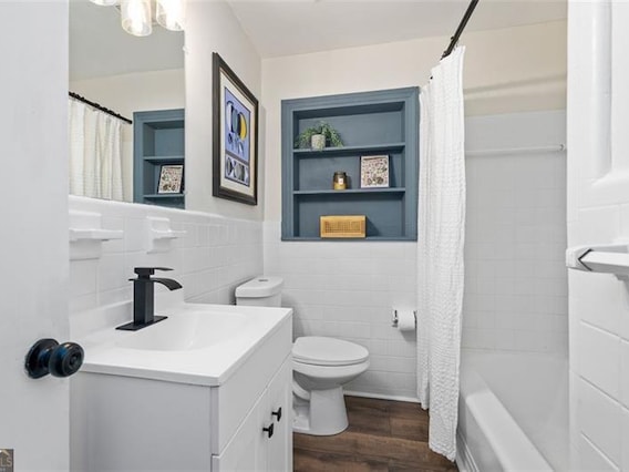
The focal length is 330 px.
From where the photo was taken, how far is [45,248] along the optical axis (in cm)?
45

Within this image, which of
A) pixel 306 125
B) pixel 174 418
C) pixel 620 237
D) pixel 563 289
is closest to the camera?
pixel 620 237

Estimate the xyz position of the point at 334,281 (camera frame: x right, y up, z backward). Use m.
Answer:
(0.14, -0.32, -2.32)

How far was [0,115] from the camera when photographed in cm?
39

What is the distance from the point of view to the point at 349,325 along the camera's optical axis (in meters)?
2.29

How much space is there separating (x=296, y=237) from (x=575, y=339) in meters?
1.85

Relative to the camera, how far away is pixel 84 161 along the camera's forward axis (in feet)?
2.97

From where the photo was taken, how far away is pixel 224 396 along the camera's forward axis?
636 millimetres

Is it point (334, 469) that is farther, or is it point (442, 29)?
point (442, 29)

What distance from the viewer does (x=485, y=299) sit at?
7.16 feet

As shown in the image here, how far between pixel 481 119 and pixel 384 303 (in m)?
1.36

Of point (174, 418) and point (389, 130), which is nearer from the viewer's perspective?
point (174, 418)

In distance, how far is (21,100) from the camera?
1.36 feet

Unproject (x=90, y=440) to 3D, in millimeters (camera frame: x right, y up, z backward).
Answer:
(-468, -425, -661)

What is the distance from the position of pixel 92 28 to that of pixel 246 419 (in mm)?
1205

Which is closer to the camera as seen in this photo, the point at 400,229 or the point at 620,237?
the point at 620,237

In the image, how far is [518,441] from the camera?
1208 mm

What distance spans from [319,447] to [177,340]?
1.10m

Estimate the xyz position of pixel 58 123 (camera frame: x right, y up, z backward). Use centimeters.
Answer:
(-38, 17, -47)

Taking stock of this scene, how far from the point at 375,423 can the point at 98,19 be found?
2.25 metres

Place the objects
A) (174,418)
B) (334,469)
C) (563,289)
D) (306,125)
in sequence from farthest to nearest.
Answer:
(306,125)
(563,289)
(334,469)
(174,418)

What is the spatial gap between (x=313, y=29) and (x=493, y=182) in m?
1.52

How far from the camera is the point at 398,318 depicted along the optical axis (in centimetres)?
212
